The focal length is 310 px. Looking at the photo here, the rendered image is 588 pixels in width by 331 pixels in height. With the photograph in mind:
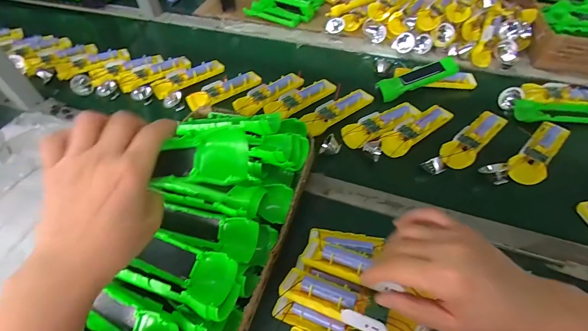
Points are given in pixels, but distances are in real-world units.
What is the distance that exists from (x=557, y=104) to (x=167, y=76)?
822mm

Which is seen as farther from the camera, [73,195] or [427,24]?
[427,24]

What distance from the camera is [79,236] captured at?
0.678 ft

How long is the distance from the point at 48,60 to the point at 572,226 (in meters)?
1.13

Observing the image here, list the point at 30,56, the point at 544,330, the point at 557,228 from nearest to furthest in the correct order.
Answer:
1. the point at 544,330
2. the point at 557,228
3. the point at 30,56

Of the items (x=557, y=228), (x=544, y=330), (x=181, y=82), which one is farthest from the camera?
(x=181, y=82)

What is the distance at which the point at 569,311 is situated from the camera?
21.7cm

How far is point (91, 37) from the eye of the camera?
1.05 metres

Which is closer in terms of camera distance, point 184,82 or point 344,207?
point 344,207

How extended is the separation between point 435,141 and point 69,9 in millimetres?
1186

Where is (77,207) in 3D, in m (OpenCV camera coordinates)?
(-0.148, 0.029, 0.213)

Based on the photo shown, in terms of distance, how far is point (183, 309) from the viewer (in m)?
0.32

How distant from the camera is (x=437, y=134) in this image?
1.884 feet

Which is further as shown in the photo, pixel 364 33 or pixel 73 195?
pixel 364 33

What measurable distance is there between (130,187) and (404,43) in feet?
2.35

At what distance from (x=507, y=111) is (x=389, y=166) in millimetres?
299

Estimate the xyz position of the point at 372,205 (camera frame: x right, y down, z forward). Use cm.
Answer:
(12.3, 6.3, 48.6)

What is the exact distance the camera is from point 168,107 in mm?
652

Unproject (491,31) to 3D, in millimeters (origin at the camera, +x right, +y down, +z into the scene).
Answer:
(436, -297, 689)

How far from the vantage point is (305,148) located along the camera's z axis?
0.45 meters

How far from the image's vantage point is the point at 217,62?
0.74 metres

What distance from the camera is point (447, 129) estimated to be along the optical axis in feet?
1.92

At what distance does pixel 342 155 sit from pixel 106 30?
3.143 feet
